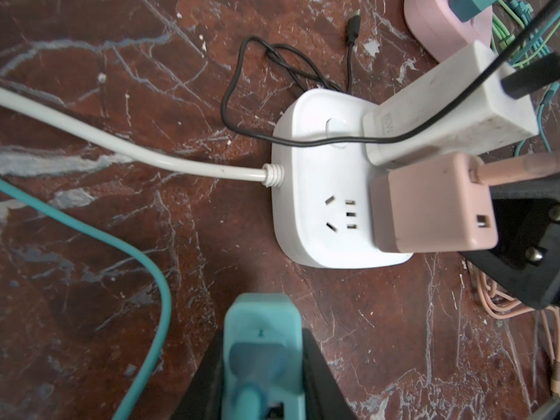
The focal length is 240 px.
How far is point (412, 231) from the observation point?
119 mm

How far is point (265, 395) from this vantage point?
7.2cm

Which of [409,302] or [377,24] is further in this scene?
[377,24]

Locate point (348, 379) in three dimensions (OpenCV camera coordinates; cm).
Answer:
(4.4, 10.3, 15.8)

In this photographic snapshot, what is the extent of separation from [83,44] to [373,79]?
8.04 inches

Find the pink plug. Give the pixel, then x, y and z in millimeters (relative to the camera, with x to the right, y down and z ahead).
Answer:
[429,203], at (68, -3, 113)

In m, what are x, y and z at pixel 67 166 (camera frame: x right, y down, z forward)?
(-0.097, -0.018, 0.101)

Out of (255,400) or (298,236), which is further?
(298,236)

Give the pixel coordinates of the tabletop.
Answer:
[77,261]

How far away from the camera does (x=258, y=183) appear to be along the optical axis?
0.477ft

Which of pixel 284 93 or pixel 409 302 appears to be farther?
pixel 409 302

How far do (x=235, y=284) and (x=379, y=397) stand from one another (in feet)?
0.424

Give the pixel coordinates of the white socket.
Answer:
(316, 182)

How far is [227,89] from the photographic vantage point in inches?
5.64

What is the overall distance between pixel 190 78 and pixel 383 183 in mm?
122

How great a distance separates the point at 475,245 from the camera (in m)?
0.102

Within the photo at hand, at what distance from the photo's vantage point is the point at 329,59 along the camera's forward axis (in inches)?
7.36

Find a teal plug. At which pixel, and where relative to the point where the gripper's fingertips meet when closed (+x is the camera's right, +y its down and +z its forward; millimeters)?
[260,341], offset (0, -10, -16)

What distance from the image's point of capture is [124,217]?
0.109 metres

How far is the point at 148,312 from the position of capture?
109mm

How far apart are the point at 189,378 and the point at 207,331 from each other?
2.1 cm
